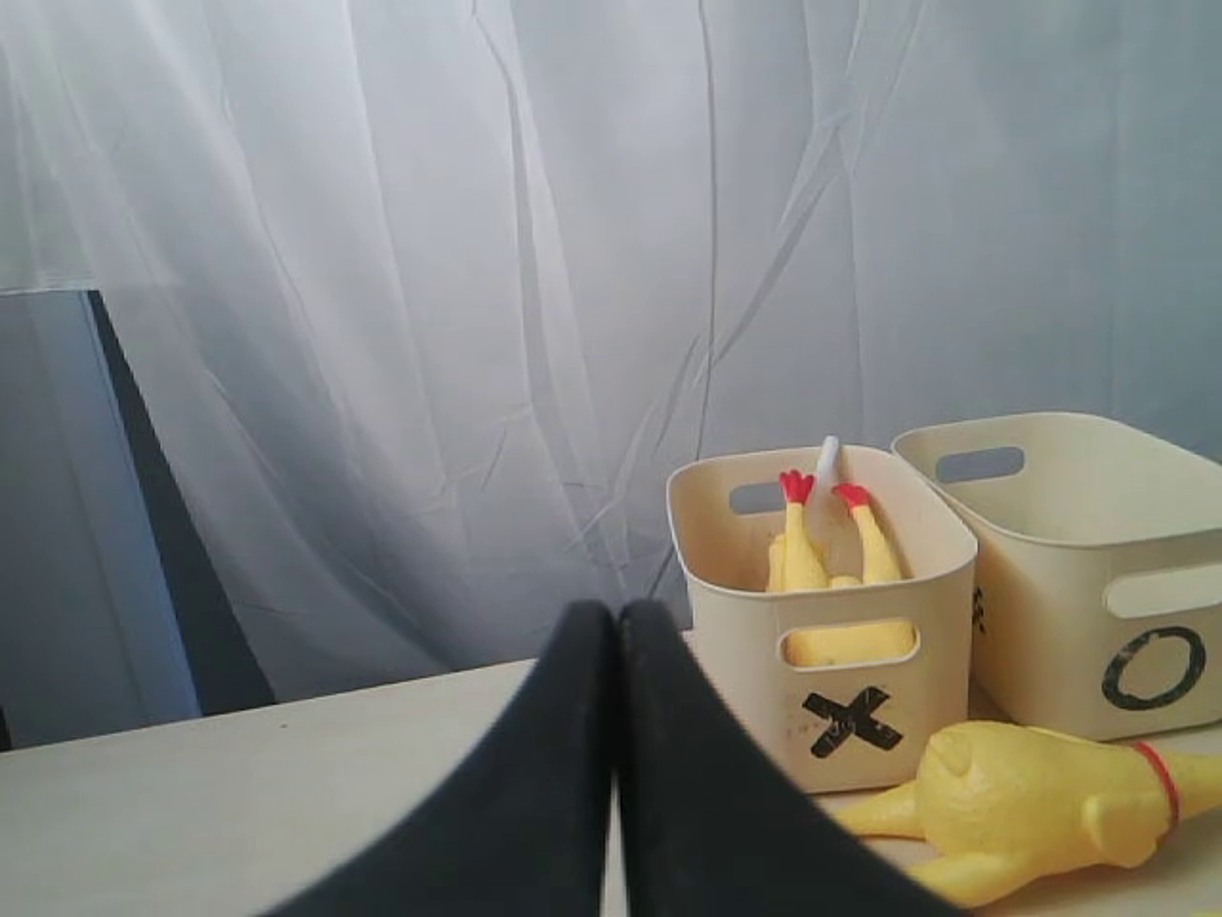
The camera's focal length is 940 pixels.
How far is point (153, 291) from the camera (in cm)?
86.2
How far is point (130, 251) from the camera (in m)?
0.848
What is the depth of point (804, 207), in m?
0.842
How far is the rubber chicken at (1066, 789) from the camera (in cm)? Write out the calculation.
True size ≈ 16.9 cm
Opposite edges: (891, 835), (1202, 754)
Size in the image = sqrt((1202 - 891)^2 + (835 - 754)^2) = 321 px
Depth = focal length * true size / size in the image = 940 * 16.9 / 321 = 49.5 cm
